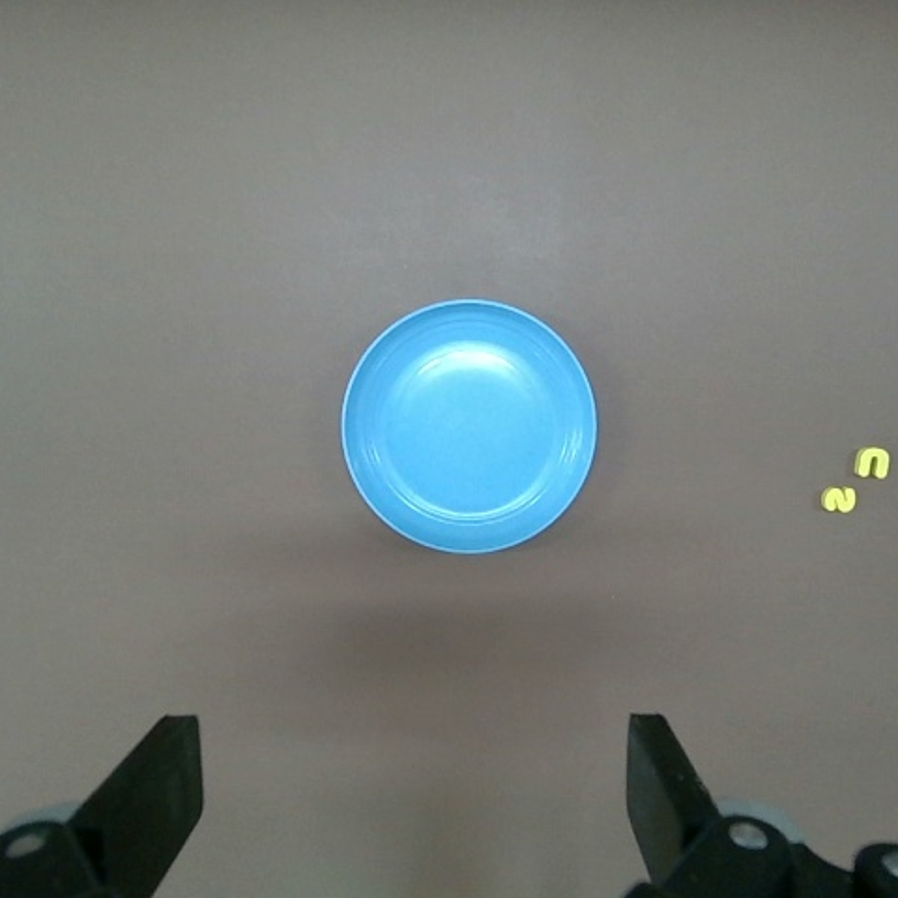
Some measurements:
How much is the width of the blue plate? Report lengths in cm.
19.6 centimeters
